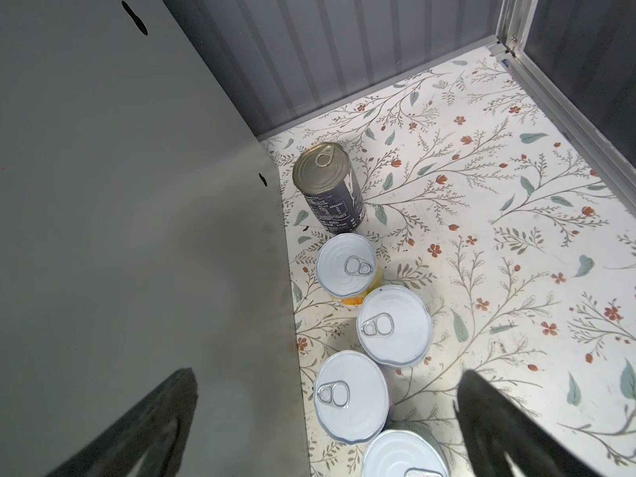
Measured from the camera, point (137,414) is 7.4 cm away.
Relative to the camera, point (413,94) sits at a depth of 46.9 cm.
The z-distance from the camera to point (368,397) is 25.4 cm.
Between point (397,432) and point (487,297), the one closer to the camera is point (397,432).
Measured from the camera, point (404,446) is 23.0 cm away.
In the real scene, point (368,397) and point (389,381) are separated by 3.2 cm, point to point.
